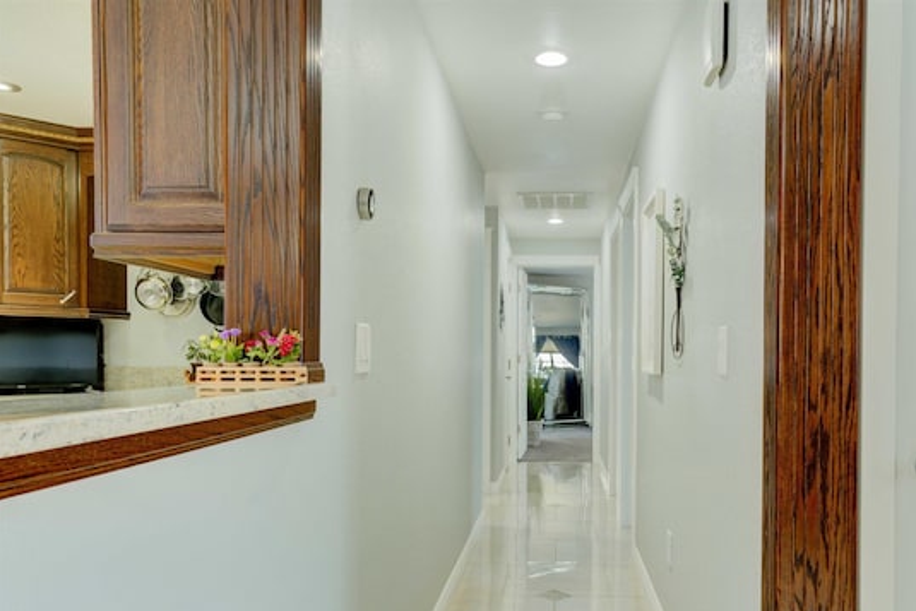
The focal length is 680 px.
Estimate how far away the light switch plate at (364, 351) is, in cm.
172.9
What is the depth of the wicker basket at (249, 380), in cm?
124.4
